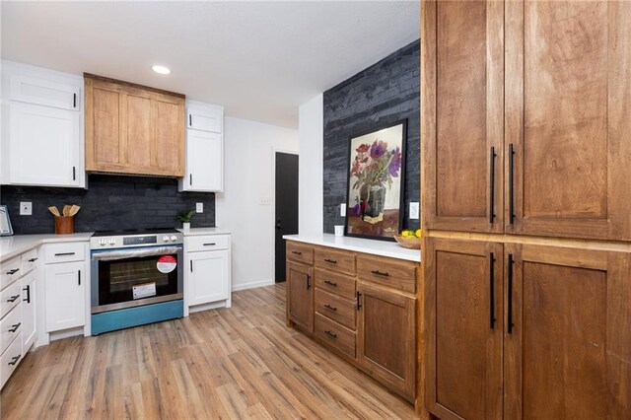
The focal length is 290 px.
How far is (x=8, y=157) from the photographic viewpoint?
8.47ft

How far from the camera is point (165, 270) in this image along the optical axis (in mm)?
3037

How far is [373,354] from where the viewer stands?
1.94 m

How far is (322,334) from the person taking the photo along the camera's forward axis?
2.40 metres

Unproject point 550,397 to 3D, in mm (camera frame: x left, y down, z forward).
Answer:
(-925, 739, 1128)

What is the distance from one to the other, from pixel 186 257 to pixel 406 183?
2.45 m

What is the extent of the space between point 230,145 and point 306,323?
109 inches

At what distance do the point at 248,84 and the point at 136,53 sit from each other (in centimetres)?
103

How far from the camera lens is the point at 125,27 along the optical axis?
211cm

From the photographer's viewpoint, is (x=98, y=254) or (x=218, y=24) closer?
(x=218, y=24)

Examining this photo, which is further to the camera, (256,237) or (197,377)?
(256,237)

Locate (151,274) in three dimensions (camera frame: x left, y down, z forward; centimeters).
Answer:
(171, 67, 299)

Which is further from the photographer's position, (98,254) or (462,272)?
(98,254)

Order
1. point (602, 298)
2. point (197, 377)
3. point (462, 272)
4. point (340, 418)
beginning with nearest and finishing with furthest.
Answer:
1. point (602, 298)
2. point (462, 272)
3. point (340, 418)
4. point (197, 377)

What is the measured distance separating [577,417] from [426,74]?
1624 millimetres

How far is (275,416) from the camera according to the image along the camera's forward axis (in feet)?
5.49

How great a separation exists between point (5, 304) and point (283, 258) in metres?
3.15

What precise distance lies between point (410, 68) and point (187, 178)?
8.83 ft

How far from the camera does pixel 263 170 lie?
4.47 meters

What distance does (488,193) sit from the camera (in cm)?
130

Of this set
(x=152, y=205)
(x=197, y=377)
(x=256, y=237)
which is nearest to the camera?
(x=197, y=377)

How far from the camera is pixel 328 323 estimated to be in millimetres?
2332

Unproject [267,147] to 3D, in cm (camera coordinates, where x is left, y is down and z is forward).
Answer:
(75, -99, 451)
